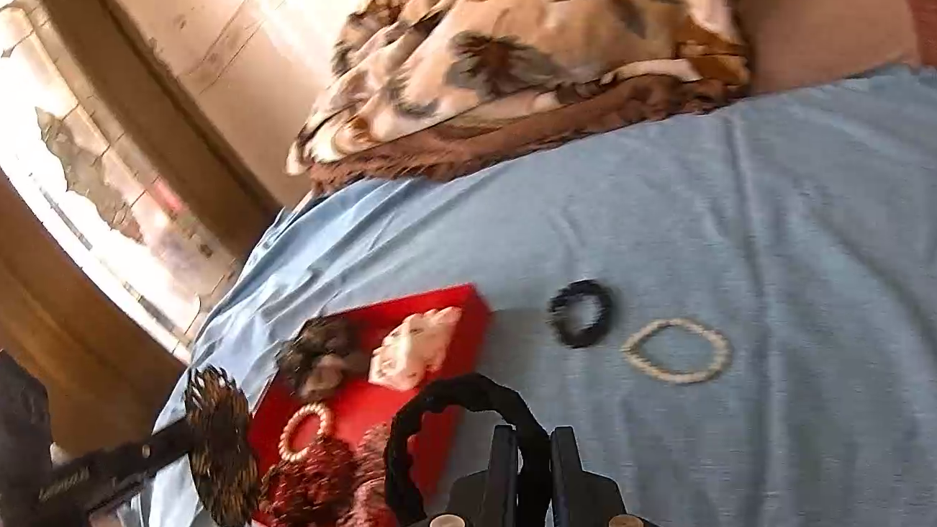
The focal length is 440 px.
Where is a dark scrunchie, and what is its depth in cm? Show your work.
Pixel: (581, 312)
Edges: (549, 324), (615, 304)
Apparent size = √((615 - 549)² + (324 - 304)²) = 69 px
True size ≈ 5.2 cm
Depth = focal length × true size / apparent size = 440 × 5.2 / 69 = 33.2 cm
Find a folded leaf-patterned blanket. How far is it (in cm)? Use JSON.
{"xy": [535, 14], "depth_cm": 41.2}
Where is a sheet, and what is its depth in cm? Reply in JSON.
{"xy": [822, 258], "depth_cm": 25.5}
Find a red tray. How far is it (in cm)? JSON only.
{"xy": [463, 330], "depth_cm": 33.7}
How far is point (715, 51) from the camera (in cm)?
40.9
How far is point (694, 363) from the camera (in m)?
0.261
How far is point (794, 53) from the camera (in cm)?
38.3
